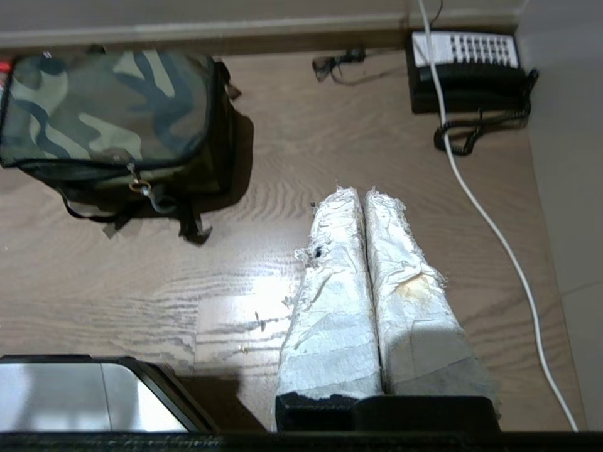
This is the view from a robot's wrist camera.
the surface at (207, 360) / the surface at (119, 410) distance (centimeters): 25.6
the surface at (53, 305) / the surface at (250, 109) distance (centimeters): 49.3
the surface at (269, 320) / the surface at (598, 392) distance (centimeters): 49.7
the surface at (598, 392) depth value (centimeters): 54.8
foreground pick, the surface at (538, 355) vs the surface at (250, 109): surface at (538, 355)
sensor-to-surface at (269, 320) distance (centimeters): 66.8
